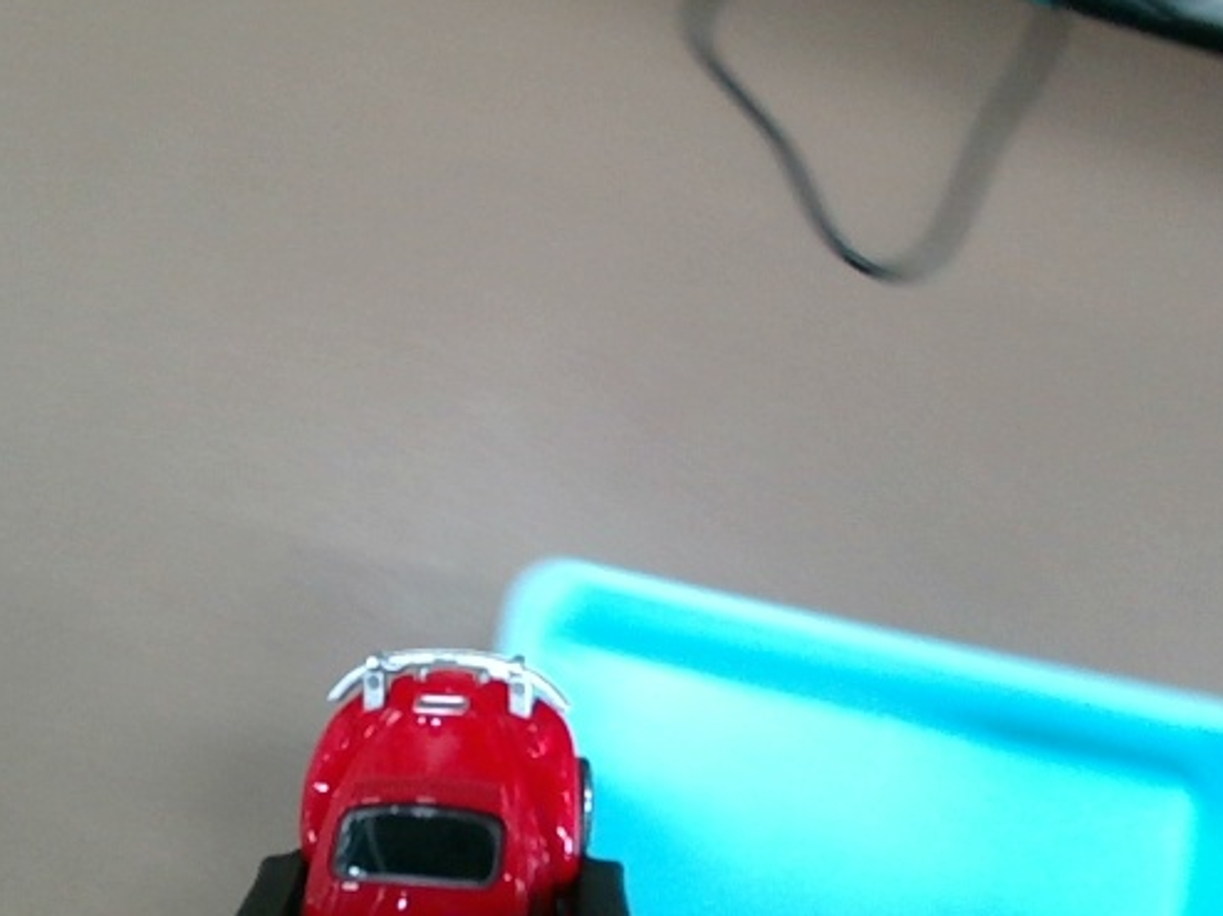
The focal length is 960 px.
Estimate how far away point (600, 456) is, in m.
0.34
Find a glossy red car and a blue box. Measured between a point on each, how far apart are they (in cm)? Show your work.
Glossy red car: pixel (446, 798), depth ≈ 13.9 cm
Blue box: pixel (1031, 860), depth ≈ 31.6 cm
Offset in the image plane ≈ 19.3 cm
Depth offset = 31.6 - 13.9 = 17.7 cm
Distance = sqrt(offset in the image plane^2 + depth offset^2) = sqrt(19.3^2 + 17.7^2) = 26.2 cm
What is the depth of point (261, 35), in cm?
36.3
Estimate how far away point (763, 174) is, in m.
0.35
